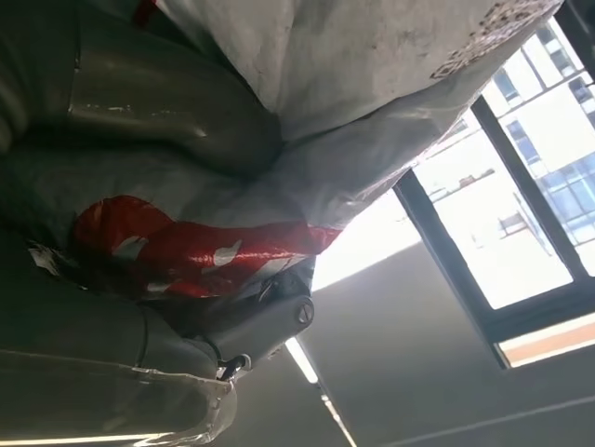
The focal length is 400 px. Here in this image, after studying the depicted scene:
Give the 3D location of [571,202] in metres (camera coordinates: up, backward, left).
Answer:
(0.107, -2.125, -1.401)

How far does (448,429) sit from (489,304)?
29.48 inches

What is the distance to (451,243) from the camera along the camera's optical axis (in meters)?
2.24

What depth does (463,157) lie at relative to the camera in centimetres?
225.9

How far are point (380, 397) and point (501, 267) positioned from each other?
1.01 m

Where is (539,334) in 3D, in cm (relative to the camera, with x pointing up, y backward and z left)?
(-58.4, -215.4, -126.7)

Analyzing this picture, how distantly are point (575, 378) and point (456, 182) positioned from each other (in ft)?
3.83

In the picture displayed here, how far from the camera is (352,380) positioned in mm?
2398

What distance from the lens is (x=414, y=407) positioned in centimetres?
232.3

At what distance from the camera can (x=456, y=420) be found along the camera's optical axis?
227.4 cm

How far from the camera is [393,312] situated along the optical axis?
229.9cm

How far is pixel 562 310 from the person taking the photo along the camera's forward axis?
2.12 metres

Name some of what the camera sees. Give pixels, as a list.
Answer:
- package (328, 84)

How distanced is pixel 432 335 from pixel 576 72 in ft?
4.98

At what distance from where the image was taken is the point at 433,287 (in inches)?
88.09
